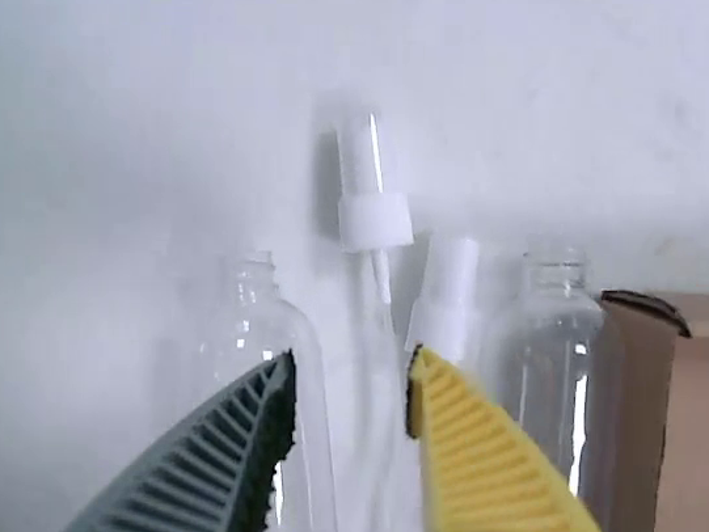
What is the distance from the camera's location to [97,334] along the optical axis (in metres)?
0.200

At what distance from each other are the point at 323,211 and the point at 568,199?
0.268 ft

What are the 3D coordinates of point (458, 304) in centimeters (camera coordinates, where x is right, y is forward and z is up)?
(3.4, 19.5, -1.3)

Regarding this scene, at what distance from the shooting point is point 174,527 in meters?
0.084

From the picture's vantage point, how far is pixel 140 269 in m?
0.198

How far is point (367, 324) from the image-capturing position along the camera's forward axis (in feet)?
0.653

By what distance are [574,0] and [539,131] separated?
4.2 cm

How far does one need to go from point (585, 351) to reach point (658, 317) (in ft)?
0.104

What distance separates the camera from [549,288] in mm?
204

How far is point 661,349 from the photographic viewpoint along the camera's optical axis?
170mm

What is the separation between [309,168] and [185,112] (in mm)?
44

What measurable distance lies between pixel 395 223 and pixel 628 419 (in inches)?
3.68

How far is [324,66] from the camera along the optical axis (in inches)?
7.60

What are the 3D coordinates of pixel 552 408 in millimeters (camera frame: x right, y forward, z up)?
(66, 202, -47)

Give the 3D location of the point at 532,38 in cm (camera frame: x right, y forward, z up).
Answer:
(5.8, 19.7, 7.4)

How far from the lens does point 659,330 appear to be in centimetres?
17.0

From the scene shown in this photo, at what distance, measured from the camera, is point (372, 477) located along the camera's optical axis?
19.7cm

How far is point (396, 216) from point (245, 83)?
0.215 ft
